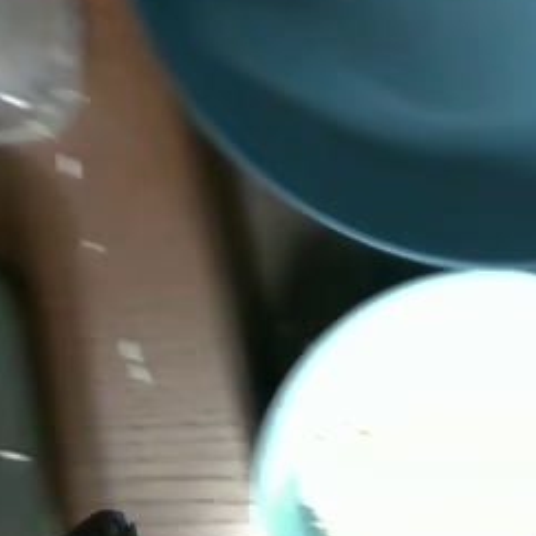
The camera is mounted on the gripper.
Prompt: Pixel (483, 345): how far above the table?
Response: roughly 1.9 centimetres

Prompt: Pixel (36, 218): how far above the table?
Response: roughly 0.0 centimetres

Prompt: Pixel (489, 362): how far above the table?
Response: roughly 1.5 centimetres

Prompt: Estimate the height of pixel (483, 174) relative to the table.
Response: roughly 1.5 centimetres

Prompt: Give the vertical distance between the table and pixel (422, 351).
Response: roughly 1.6 centimetres

